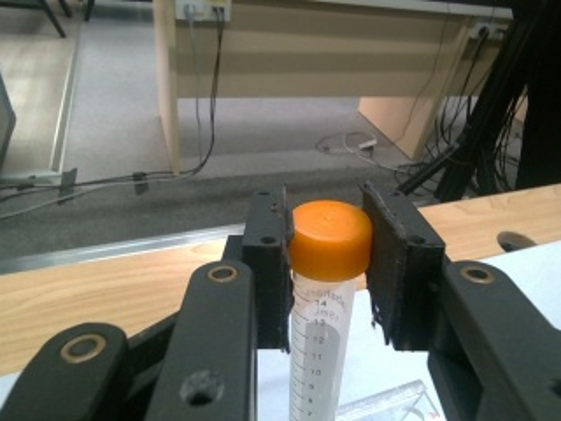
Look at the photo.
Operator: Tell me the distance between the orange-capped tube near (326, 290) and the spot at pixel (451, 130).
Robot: 188 centimetres
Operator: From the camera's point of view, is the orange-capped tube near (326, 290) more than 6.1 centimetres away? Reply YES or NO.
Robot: YES
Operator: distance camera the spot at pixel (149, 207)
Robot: 137 centimetres
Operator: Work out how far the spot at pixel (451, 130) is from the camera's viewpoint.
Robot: 175 centimetres
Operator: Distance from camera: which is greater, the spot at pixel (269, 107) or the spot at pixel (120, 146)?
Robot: The spot at pixel (269, 107)
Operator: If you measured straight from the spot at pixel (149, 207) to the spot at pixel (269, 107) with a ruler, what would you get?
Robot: 106 centimetres
